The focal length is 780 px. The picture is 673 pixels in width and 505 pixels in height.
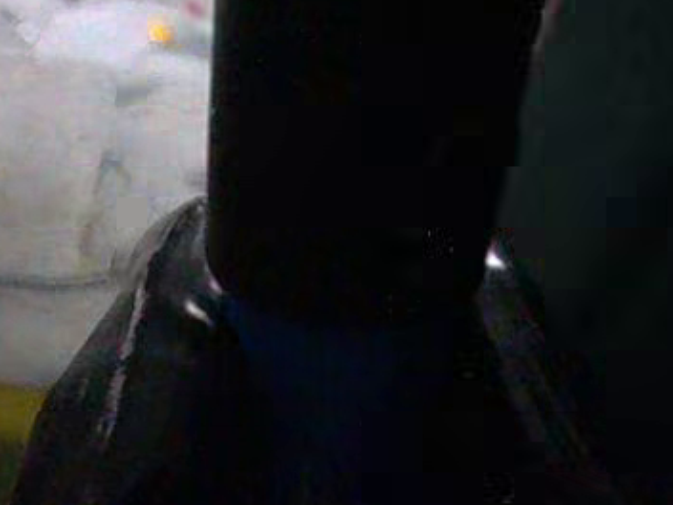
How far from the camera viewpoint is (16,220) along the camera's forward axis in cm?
107.5

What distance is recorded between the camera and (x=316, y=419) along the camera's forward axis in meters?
0.068

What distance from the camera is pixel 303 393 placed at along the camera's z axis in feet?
0.219

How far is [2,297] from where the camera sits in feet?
3.204

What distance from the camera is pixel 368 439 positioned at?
2.71 inches

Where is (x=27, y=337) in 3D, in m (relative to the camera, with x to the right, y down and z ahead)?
(-0.388, 0.108, 0.945)

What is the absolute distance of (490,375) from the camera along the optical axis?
67mm

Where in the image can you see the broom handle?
(333,484)

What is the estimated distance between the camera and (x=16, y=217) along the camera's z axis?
1081 mm

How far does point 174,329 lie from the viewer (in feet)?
0.205

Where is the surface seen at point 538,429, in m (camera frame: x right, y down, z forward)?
(0.015, 0.013, 0.063)
